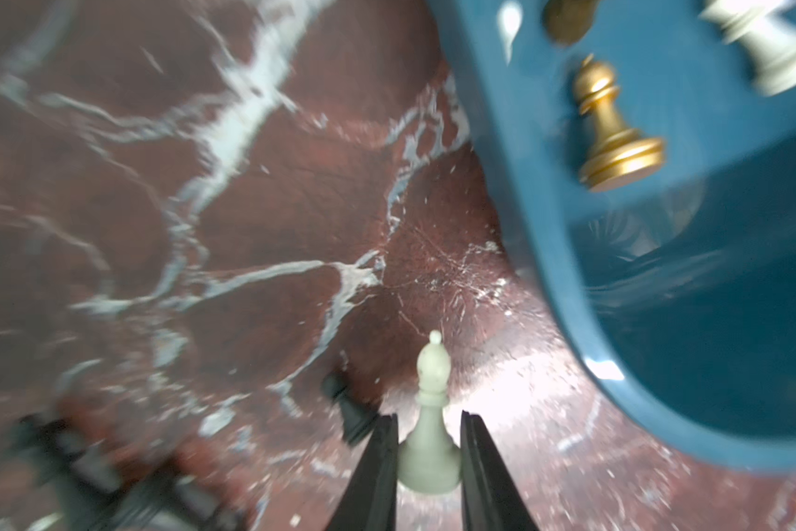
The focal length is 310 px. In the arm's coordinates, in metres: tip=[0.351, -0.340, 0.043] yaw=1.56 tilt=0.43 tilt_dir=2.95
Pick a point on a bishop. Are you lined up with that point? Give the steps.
Bishop: pixel (429, 408)
Where the gripper would land: (428, 426)
Offset right in the image ≈ 0.000 m
Offset up in the image ≈ 0.007 m
Image right, in the arm's axes = (cos(yaw), sin(yaw)) = (cos(1.56), sin(1.56)) = (0.011, 1.000)
Image up, in the arm's axes = (-sin(yaw), cos(yaw)) = (-1.000, 0.011)
Move = offset right × image right + offset up × image up = 0.000 × (0.011, 1.000) + 0.007 × (-1.000, 0.011) = (-0.007, 0.000) m
Target = tip + move = (0.351, -0.340) + (-0.007, 0.000) = (0.344, -0.340) m
Length of the move = √((-0.007)² + 0.000²) = 0.007 m
Lined up (within 0.02 m)? 0.007 < 0.02, so yes
